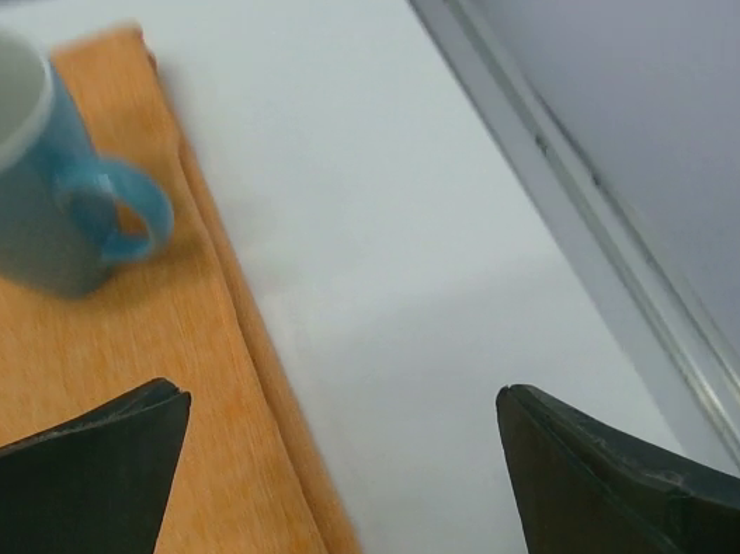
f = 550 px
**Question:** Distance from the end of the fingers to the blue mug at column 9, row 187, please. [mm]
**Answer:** I estimate 138 mm.

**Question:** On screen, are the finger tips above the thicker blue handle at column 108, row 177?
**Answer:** No.

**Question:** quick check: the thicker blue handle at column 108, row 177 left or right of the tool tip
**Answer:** Going by the photo, left.

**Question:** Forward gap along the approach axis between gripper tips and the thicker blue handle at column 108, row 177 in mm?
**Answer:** 84 mm ahead.

